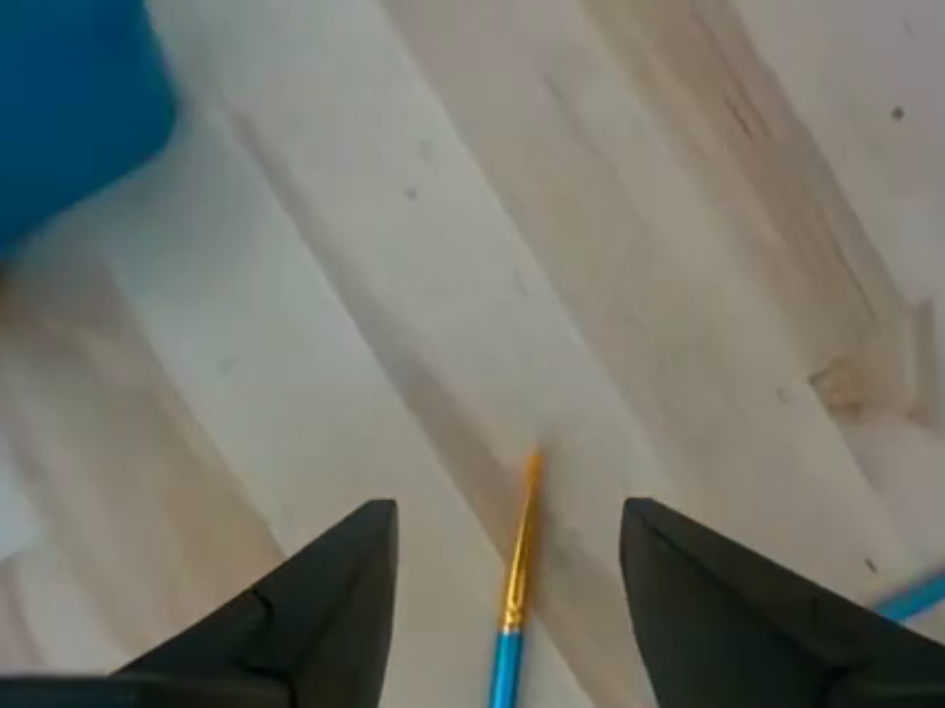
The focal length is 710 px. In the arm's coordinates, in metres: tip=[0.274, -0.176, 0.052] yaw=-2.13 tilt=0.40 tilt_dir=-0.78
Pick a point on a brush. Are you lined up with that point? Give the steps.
Brush: pixel (507, 636)
Going straight down, the gripper lands at: (466, 488)
Gap right in the picture ≈ 0.010 m
Gap up in the picture ≈ -0.037 m
Picture right, in the arm's axes = (cos(yaw), sin(yaw)) = (cos(-2.13), sin(-2.13)) = (-0.531, -0.848)
Picture up, in the arm's axes = (-sin(yaw), cos(yaw)) = (0.848, -0.531)
Move = gap right · picture right + gap up · picture up = 0.010 · (-0.531, -0.848) + (-0.037) · (0.848, -0.531) = (-0.037, 0.011) m
New position = tip + move = (0.274, -0.176) + (-0.037, 0.011) = (0.237, -0.165) m
Length of the move = √((-0.037)² + 0.011²) = 0.039 m
Lined up (within 0.02 m)? 0.039 ≥ 0.02, so no
